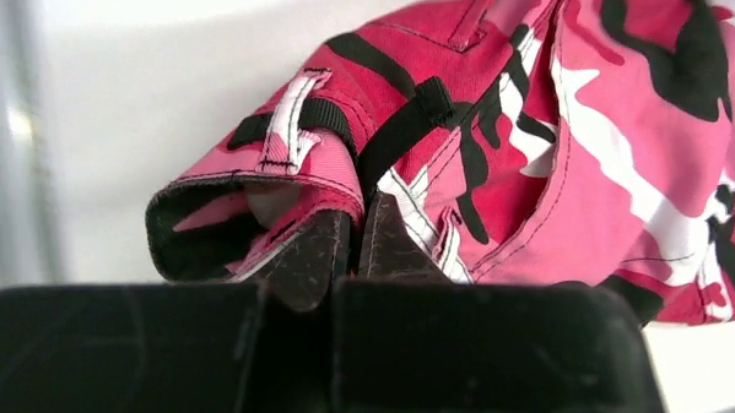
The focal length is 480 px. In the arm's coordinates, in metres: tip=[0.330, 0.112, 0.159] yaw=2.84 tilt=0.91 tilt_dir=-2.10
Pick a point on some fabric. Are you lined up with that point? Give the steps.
Fabric: at (606, 152)
Spot straight below the gripper: (311, 176)
Gap right in the image ≈ 0.161 m
Gap up in the image ≈ 0.017 m
Image right, in the arm's axes = (cos(yaw), sin(yaw)) = (cos(2.84), sin(2.84)) = (-0.955, 0.297)
Image up, in the arm's axes = (-sin(yaw), cos(yaw)) = (-0.297, -0.955)
Move = gap right * image right + gap up * image up = 0.161 * (-0.955, 0.297) + 0.017 * (-0.297, -0.955) = (-0.159, 0.032) m
Target = tip + move = (0.330, 0.112) + (-0.159, 0.032) = (0.171, 0.144) m
Distance to move = sqrt((-0.159)^2 + 0.032^2) = 0.162 m
Lined up (within 0.02 m)? 0.162 >= 0.02, so no
